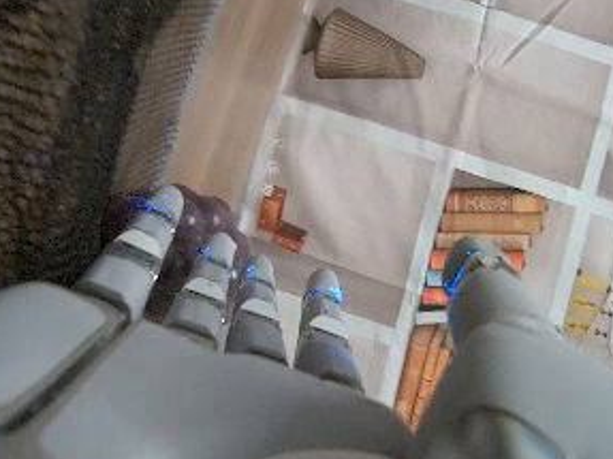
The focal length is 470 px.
please estimate depth for the point at (415, 280)
Tell me briefly. Roughly 52.1 centimetres from the viewpoint.
Estimate depth: the point at (535, 105). Tell me briefly. Maybe 53.2 centimetres.
From the camera's point of view, is the point at (216, 167) or the point at (261, 159) farther away? Tell me briefly. The farther one is the point at (261, 159).
How far away from the viewer does the point at (539, 259) sit? Tell me briefly. The point at (539, 259) sits about 52.4 centimetres away.
camera to the point at (599, 229) distance pls
Tell me briefly. It's roughly 52.6 centimetres from the lens.
What's the range from the camera to the point at (355, 255)? Tell me briefly. It's roughly 52.1 centimetres from the lens.
Judging from the image, how far is the point at (261, 159) from the point at (415, 280)? Tell me briefly. The distance is about 20.9 centimetres.
